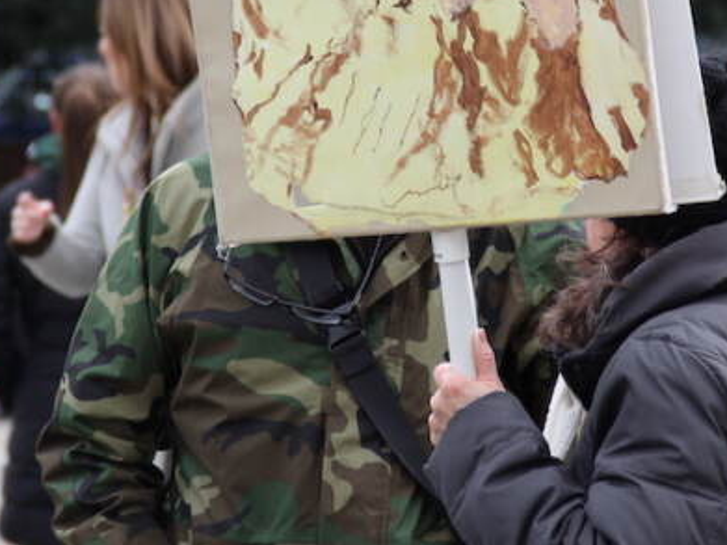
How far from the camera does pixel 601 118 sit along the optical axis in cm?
680

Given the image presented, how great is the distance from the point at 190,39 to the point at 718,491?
231 inches

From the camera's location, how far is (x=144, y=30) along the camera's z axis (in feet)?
38.9

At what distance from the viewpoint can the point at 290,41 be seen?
7129 mm

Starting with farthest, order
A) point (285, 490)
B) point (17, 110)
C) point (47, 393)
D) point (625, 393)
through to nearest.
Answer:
point (17, 110) → point (47, 393) → point (285, 490) → point (625, 393)

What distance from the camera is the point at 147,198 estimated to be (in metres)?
8.21

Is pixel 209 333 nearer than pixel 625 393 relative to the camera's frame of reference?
No

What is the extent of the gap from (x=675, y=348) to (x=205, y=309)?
5.35 feet

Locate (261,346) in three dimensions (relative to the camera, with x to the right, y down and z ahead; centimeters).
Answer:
(-15, 11, 787)

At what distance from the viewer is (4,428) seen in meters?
32.0

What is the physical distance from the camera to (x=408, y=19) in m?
7.05

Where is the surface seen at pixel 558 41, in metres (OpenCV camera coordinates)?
(0.25, -0.30, 6.95)

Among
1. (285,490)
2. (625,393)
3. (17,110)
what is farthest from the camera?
(17,110)

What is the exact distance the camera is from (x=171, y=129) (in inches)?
466

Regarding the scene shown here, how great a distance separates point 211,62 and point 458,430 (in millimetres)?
725

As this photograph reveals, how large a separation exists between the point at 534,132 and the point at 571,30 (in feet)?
0.46

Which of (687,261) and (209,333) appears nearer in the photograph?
(687,261)

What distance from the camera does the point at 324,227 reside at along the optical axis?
706cm

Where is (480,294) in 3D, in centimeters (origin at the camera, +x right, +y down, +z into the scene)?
(17, 3, 810)

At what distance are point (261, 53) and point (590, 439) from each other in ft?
2.73

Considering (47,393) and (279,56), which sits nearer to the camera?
(279,56)

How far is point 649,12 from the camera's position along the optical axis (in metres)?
6.94

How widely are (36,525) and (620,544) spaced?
26.5 feet
